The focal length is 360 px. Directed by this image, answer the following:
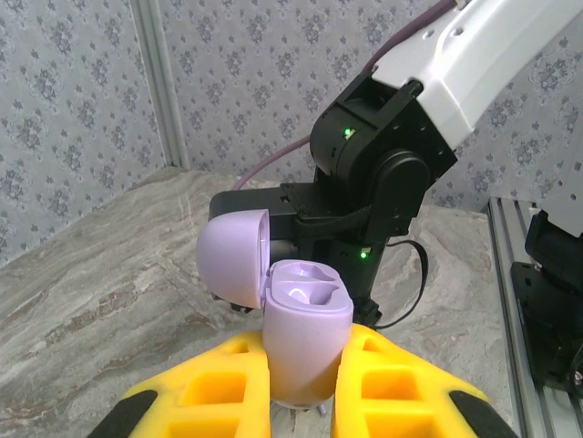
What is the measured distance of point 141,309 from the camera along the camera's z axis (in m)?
0.47

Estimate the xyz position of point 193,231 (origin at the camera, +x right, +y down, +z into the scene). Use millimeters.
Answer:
(-178, 20, 621)

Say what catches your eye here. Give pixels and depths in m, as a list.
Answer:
- purple charging case (308, 319): 0.074 m

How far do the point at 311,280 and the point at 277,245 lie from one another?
13.9 cm

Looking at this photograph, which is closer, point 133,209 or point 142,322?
point 142,322

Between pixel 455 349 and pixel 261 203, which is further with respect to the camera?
pixel 455 349

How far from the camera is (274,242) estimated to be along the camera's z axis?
227 mm

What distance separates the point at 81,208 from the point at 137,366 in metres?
0.43

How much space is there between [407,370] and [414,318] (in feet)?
1.33

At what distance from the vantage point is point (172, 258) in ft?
1.82

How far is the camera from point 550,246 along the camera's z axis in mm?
364

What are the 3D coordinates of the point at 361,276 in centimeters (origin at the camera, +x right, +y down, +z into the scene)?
(4.6, 4.0, 25.3)

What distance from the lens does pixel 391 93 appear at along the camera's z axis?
0.21 metres

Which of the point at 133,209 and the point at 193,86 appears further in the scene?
the point at 193,86

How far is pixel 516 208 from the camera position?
25.97 inches

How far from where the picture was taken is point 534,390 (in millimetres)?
358

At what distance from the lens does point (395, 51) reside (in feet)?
0.74

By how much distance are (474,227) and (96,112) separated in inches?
28.94
